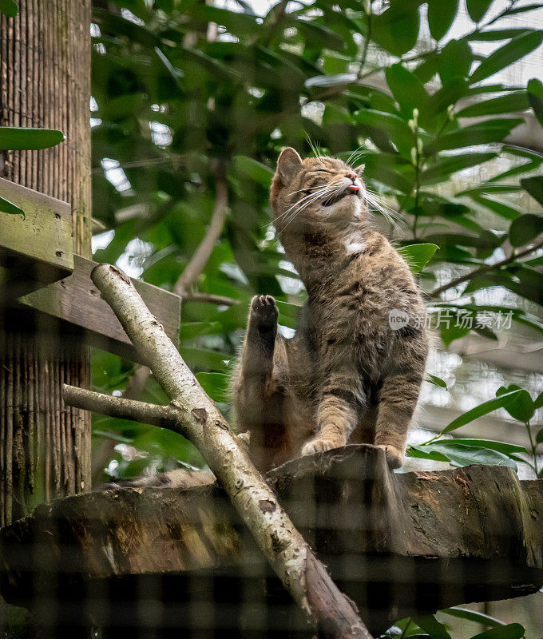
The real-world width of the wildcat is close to 0.26 m.
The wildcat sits 1.55 m from the camera.
